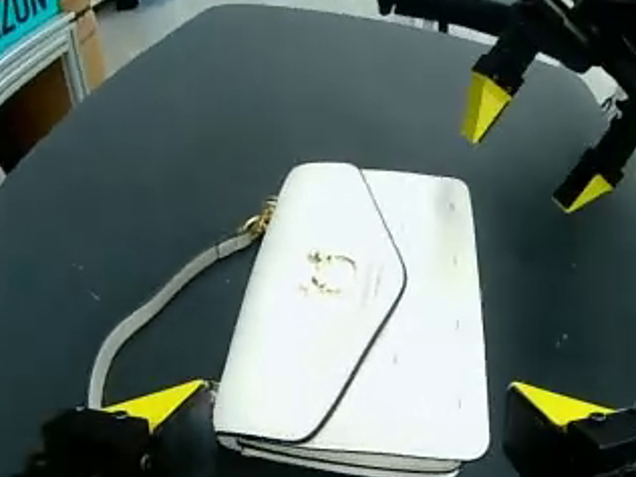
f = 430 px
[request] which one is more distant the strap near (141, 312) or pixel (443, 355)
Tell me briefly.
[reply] the strap near (141, 312)
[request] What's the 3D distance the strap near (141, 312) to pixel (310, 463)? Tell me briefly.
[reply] Roughly 0.154 m in a straight line.
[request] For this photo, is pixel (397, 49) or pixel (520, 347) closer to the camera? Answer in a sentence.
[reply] Pixel (520, 347) is closest.
